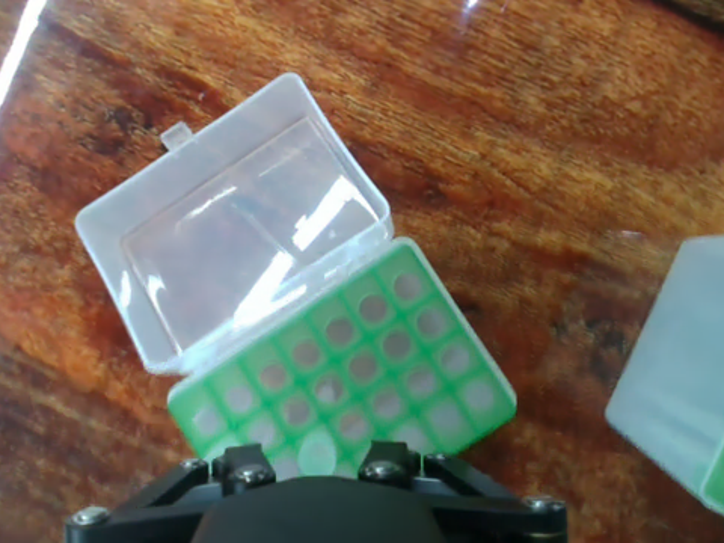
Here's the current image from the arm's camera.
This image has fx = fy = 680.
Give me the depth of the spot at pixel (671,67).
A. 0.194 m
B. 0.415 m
B.
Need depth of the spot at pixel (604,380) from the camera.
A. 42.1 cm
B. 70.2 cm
A.
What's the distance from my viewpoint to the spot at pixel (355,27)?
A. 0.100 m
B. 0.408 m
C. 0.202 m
B.
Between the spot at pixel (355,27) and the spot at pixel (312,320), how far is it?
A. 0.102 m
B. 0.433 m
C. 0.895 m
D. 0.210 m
D.
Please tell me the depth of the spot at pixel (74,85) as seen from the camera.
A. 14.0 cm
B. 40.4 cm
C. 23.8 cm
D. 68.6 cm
B.
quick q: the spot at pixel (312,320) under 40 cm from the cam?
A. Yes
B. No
A.
